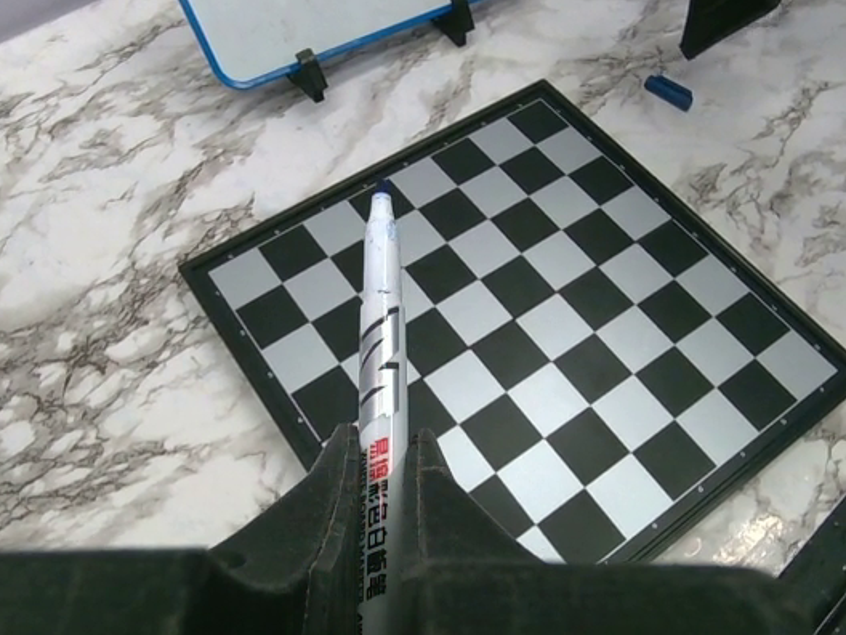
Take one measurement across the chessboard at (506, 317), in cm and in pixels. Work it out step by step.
Real span ≈ 31.0 cm
Endpoints: (385, 163), (676, 533)
Span in pixels = sqrt((676 - 385)^2 + (533 - 163)^2) = 471 px
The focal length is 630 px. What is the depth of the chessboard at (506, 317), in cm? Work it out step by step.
Depth = focal length * real span / span in pixels = 630 * 31.0 / 471 = 41.5 cm
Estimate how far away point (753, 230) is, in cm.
45.8
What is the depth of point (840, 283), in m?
0.438
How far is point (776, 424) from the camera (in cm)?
36.9
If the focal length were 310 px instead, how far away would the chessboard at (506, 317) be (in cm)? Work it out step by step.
Depth = focal length * real span / span in pixels = 310 * 31.0 / 471 = 20.4 cm
